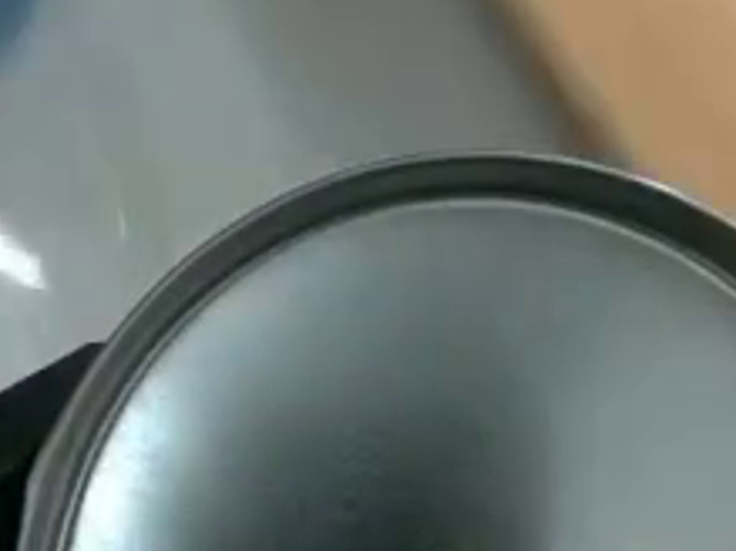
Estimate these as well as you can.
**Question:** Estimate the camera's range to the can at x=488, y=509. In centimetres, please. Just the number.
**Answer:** 8.3

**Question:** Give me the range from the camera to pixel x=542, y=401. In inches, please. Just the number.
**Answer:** 3.4

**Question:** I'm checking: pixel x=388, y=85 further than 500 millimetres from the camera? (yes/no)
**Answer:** no

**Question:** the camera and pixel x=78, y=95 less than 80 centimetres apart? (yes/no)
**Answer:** yes

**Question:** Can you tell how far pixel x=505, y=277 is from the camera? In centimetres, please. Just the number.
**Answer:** 8.8

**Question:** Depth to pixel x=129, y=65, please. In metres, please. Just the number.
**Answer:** 0.324

